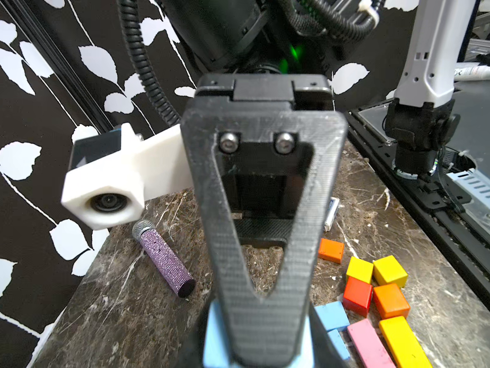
The half-hidden blue block at x=332, y=323 closer than 4.9 cm to the fingertips? yes
